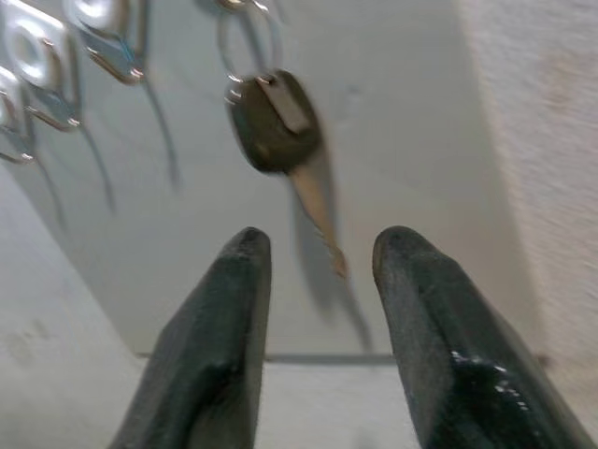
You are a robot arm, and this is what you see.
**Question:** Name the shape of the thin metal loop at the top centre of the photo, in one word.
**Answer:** Round

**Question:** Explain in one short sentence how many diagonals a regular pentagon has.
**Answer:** A regular pentagon has five diagonals.

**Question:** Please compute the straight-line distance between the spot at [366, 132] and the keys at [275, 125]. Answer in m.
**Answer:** 0.030

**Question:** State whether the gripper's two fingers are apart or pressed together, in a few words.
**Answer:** Apart, with a gap between

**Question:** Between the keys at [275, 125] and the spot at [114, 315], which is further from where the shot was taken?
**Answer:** spot at [114, 315]

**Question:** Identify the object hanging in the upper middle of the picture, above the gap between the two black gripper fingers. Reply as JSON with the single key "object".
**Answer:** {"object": "key"}

